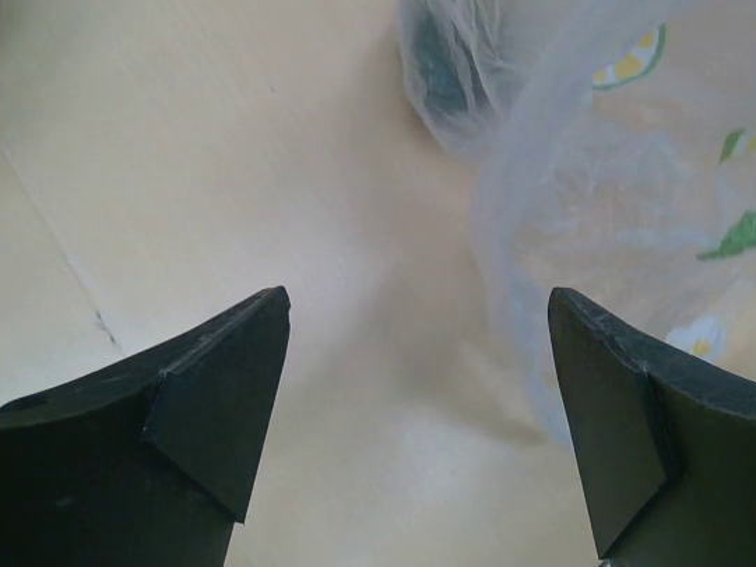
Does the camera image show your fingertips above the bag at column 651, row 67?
No.

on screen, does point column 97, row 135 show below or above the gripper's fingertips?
Above.

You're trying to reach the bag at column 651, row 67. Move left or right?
Right.

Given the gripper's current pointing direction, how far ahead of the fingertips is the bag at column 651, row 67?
Approx. 25.5 centimetres.

